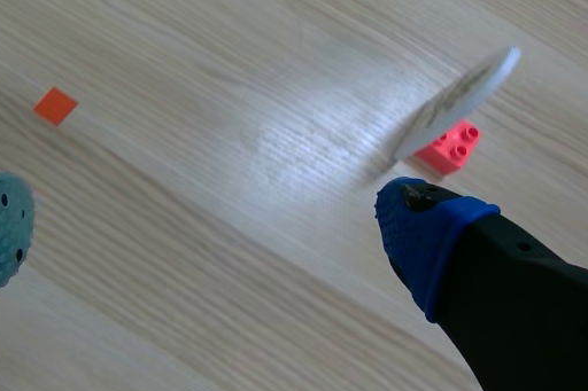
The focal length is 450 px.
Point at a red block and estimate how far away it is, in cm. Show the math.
Location: (449, 148)
Endpoints: (429, 166), (479, 131)
Size in the image = sqrt((479 - 429)^2 + (166 - 131)^2) = 61 px
Actual size: about 3.9 cm
Depth = focal length * actual size / size in the image = 450 * 3.9 / 61 = 28.8 cm
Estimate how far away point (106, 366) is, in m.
0.250
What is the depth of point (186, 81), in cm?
29.6
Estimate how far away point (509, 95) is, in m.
0.331
